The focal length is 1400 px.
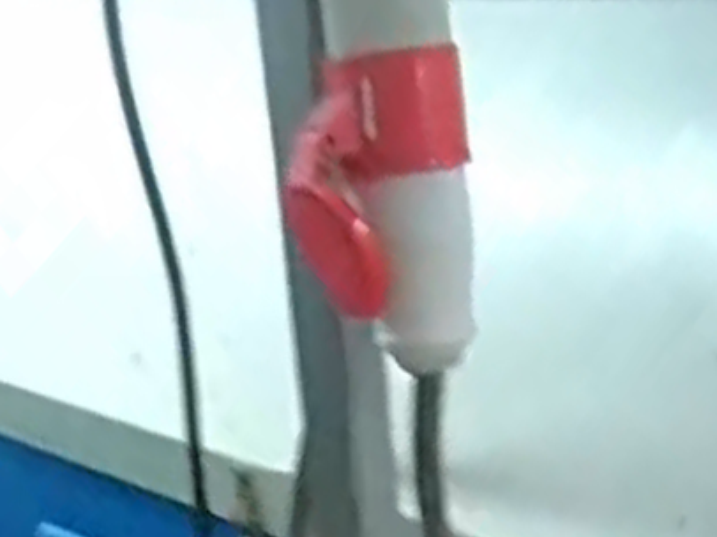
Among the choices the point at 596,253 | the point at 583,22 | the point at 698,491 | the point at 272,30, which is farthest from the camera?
the point at 596,253

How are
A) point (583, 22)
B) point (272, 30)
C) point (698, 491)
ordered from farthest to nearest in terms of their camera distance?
point (583, 22), point (698, 491), point (272, 30)

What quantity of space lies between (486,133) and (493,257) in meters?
0.144

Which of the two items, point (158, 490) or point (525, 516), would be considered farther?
point (158, 490)

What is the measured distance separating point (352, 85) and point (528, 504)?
0.971 feet

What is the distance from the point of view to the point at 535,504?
2.404 feet

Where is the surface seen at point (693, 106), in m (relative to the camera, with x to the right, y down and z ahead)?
(0.226, -0.109, 0.953)

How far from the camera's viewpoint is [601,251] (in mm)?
1178

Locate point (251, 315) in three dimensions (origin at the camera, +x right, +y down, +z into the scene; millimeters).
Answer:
(-67, 29, 877)

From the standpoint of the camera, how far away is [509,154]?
1.151 meters

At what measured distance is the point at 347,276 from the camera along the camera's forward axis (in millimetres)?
548

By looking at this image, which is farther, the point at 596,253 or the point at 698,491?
the point at 596,253

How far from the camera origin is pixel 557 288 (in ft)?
4.071

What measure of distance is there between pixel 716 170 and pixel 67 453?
50.8cm

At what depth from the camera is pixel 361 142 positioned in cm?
53.4

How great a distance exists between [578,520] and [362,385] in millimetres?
167

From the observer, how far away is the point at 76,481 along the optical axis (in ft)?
3.344

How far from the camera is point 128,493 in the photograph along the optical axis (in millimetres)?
981

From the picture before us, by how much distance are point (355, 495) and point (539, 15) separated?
438 mm

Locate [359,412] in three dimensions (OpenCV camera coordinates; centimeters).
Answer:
(0.0, 6.5, 62.5)

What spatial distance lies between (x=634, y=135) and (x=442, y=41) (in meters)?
0.521

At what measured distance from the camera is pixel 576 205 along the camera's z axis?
115.1 cm
